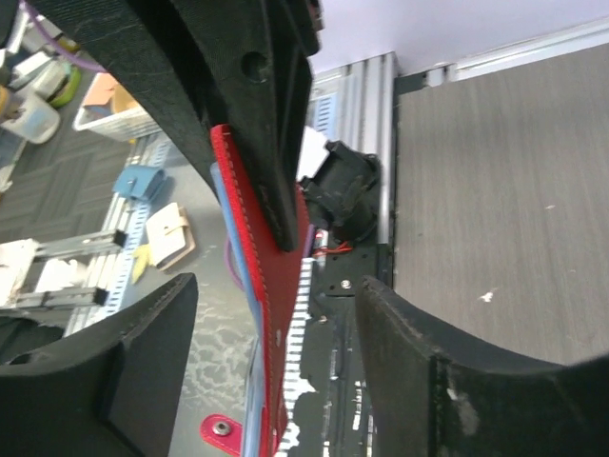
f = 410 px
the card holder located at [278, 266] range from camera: 155 millimetres
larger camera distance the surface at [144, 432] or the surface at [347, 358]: the surface at [347, 358]
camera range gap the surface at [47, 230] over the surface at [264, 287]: 2399 millimetres
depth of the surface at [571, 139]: 486 millimetres
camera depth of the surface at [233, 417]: 505 millimetres
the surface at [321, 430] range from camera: 455 millimetres
